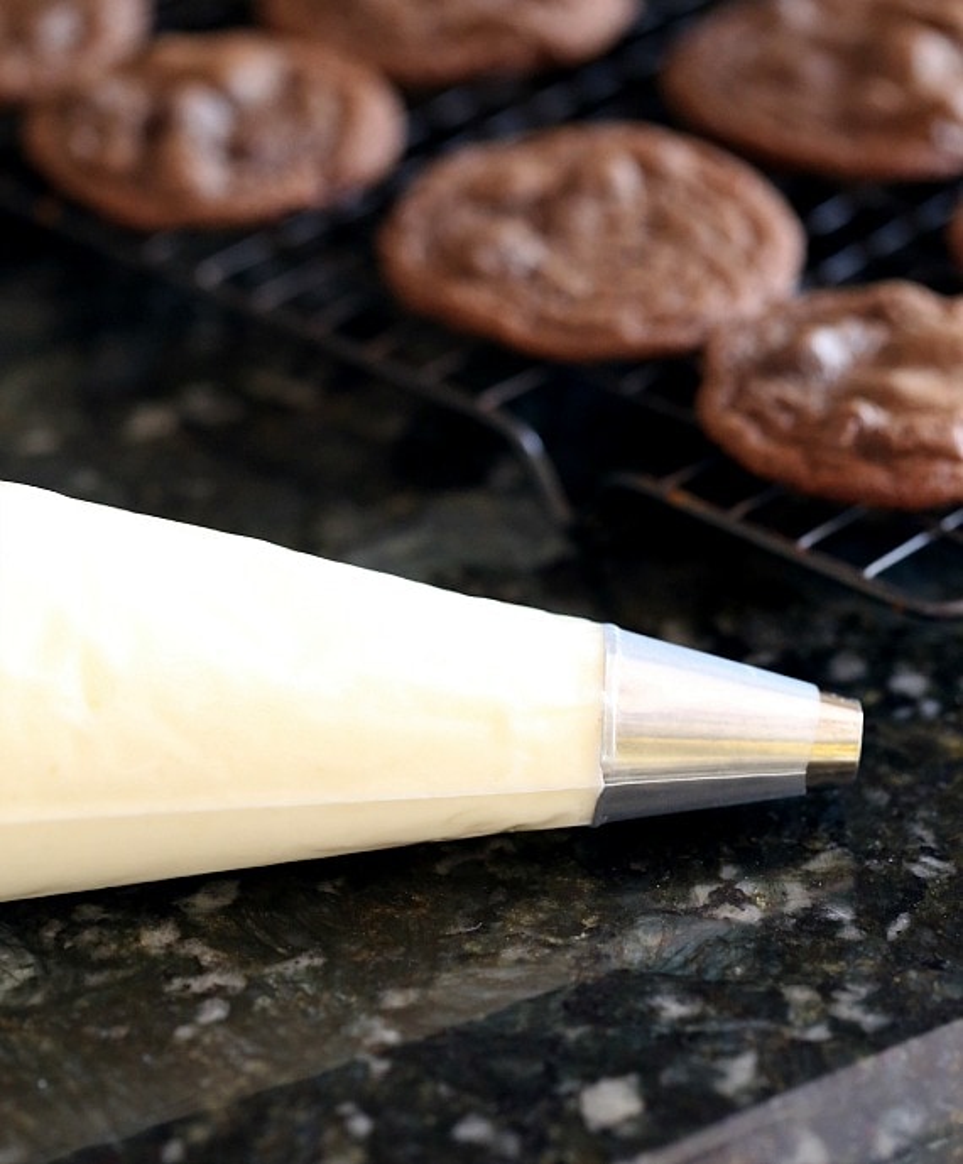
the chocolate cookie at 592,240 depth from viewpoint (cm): 55
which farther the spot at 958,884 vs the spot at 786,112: spot at 786,112
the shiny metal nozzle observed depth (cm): 41
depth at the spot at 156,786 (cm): 40
